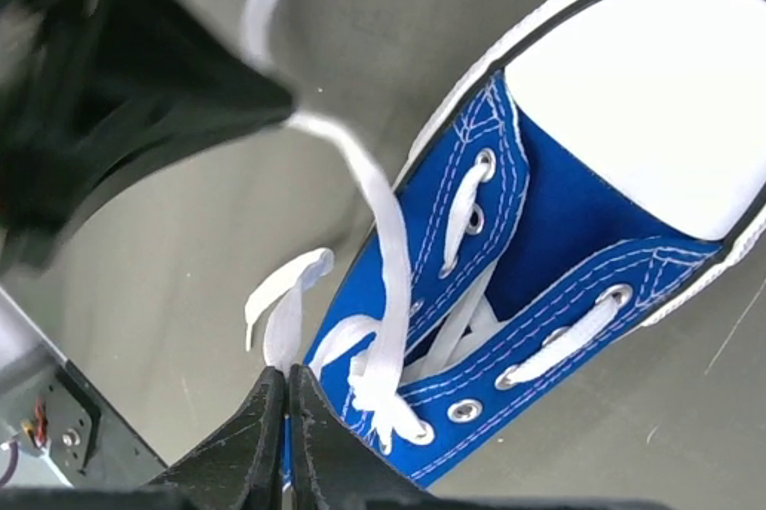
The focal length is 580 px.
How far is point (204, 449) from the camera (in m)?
0.091
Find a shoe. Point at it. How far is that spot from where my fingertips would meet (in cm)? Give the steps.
Where the fingertips would meet: pixel (288, 377), depth ≈ 14.9 cm
Shoe: pixel (591, 175), depth ≈ 14.7 cm
Ahead = object depth − fingertip depth = 14.7 − 14.9 = -0.2 cm
Right of the fingertips ≈ 7.7 cm
Down from the fingertips ≈ -5.1 cm
Total distance = √(ahead² + right² + down²) = √((-0.2)² + 7.7² + (-5.1)²) = 9.2 cm
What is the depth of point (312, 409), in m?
0.110
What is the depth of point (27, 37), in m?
0.129
